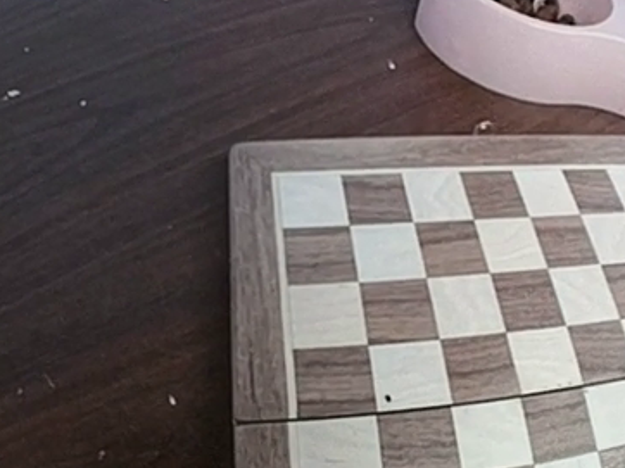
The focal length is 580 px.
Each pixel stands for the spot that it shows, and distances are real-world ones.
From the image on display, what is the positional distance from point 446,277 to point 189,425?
128 millimetres

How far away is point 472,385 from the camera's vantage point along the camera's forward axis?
22.5 cm

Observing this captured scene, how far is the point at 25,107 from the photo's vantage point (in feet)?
1.09

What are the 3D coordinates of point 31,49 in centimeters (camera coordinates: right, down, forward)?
(-19.9, -13.4, 36.8)

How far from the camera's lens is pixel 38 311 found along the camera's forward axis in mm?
256

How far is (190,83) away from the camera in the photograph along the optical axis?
350mm

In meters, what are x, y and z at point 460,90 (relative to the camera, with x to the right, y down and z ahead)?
(0.097, -0.092, 0.361)

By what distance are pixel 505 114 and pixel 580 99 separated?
0.06m

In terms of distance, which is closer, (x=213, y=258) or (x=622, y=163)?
(x=213, y=258)

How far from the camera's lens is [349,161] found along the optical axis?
0.946 ft

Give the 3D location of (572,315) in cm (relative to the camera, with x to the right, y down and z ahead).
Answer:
(11.9, 3.7, 24.6)

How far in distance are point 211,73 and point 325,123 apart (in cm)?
8.3

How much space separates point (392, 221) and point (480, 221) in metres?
0.04

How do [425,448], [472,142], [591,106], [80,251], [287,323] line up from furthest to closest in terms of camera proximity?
[591,106], [472,142], [80,251], [287,323], [425,448]

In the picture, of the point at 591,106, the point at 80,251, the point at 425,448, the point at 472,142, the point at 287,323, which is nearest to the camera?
the point at 425,448

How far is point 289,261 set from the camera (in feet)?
0.83

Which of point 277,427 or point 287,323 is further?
point 287,323

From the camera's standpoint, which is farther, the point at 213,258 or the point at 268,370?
the point at 213,258

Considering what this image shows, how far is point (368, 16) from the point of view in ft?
1.32

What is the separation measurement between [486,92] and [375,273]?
178 millimetres

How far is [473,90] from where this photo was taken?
1.188 ft

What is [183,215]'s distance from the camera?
0.29 meters

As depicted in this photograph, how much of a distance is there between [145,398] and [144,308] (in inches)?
1.76
